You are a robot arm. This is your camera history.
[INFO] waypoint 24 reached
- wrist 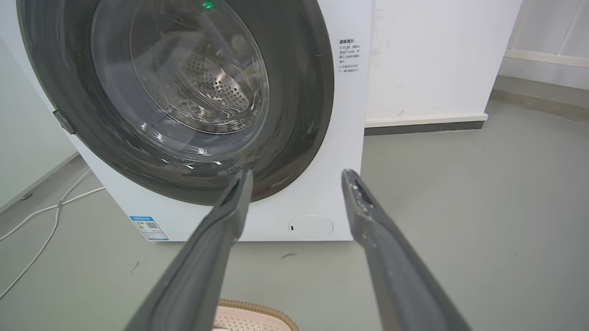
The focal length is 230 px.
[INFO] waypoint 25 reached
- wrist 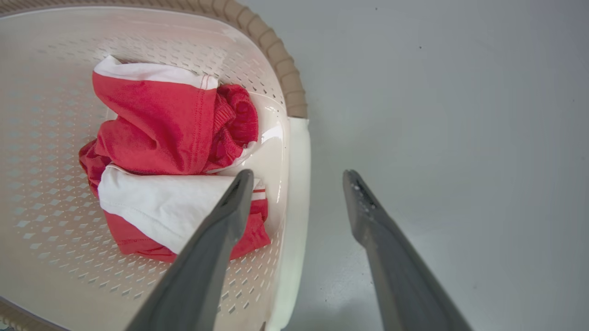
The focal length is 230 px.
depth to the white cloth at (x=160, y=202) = 237 millimeters.
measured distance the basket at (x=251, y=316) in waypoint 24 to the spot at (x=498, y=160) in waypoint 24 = 1005 millimeters.
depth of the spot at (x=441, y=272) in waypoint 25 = 281 millimeters.
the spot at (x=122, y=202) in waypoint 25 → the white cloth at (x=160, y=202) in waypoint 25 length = 40 millimeters.
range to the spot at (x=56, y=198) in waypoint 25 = 260 millimeters.
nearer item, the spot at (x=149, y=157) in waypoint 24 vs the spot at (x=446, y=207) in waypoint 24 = The spot at (x=149, y=157) in waypoint 24.
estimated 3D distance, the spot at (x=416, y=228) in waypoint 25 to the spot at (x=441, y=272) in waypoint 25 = 67 millimeters.
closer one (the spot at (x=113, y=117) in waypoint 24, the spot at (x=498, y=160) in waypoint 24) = The spot at (x=113, y=117) in waypoint 24.
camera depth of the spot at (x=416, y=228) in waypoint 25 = 280 millimeters.
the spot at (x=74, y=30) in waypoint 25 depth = 179 millimeters.
